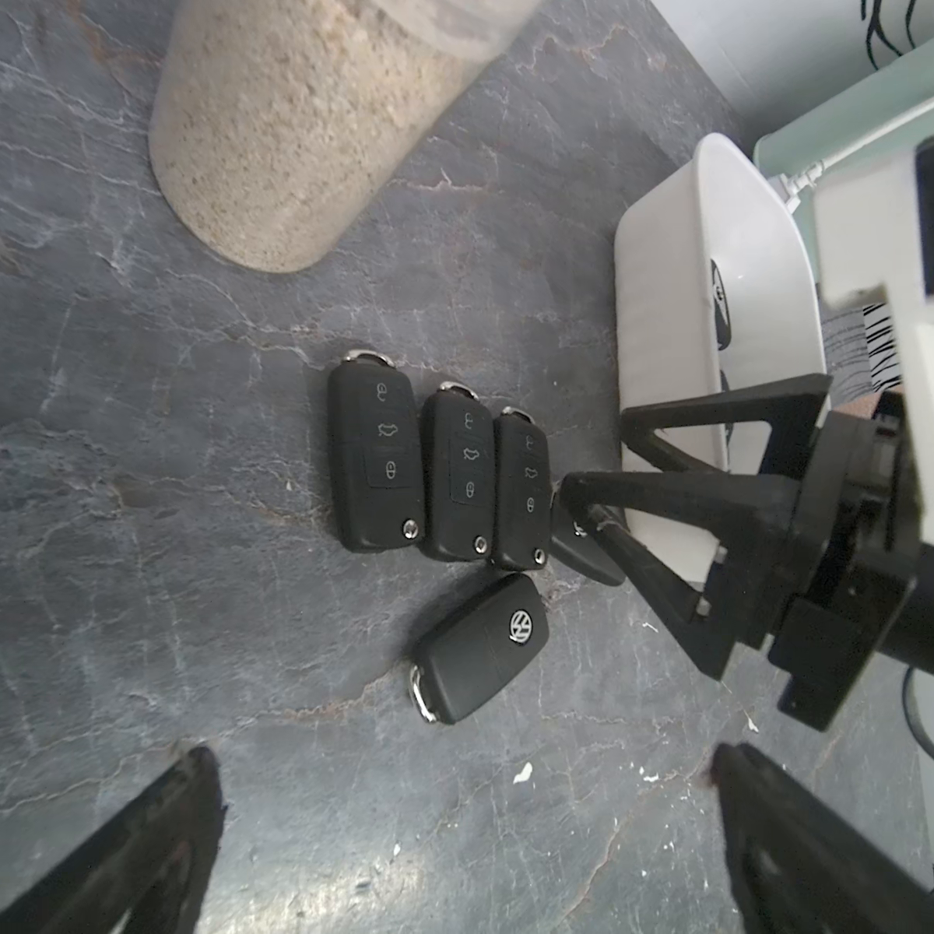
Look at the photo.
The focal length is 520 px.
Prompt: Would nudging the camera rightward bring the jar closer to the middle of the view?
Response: No

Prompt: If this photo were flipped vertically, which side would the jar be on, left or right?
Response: Left

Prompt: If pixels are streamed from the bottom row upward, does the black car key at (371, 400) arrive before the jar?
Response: Yes

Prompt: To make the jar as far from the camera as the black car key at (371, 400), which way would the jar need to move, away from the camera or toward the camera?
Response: Away from the camera

